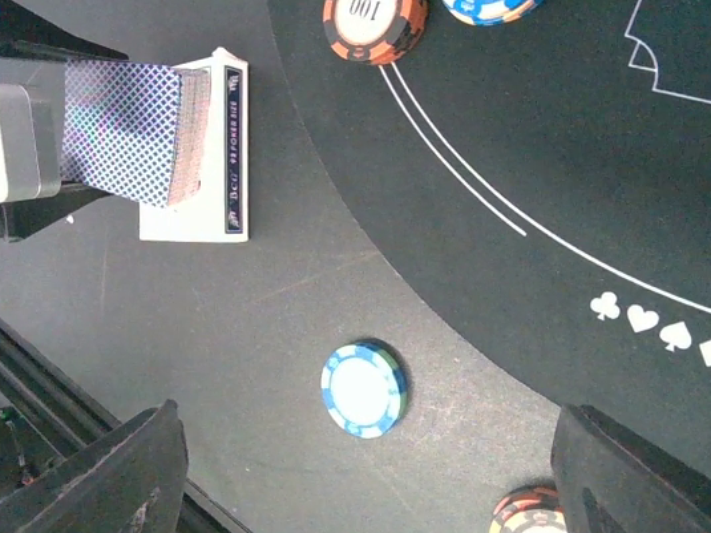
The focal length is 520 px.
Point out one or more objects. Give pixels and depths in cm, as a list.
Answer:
- white box [217, 150]: 24.6 cm

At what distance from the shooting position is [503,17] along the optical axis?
0.543 feet

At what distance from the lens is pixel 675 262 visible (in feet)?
0.525

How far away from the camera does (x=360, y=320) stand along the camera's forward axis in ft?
0.752

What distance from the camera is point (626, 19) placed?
162 mm

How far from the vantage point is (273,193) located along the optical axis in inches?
9.94

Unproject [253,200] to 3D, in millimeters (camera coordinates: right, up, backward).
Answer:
(-51, 33, -260)

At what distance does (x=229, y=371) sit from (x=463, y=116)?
176 mm

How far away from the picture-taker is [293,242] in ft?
0.812

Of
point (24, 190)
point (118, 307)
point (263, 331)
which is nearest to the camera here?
point (24, 190)

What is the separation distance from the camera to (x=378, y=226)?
219mm

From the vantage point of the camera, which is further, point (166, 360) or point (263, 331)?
point (166, 360)

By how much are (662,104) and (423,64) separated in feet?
0.282

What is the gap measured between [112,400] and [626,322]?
310mm

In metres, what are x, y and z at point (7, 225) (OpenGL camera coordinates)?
(-0.154, 0.018, -0.228)

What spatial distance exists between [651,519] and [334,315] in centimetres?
17.9

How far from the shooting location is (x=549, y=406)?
0.613ft

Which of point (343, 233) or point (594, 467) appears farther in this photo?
point (343, 233)
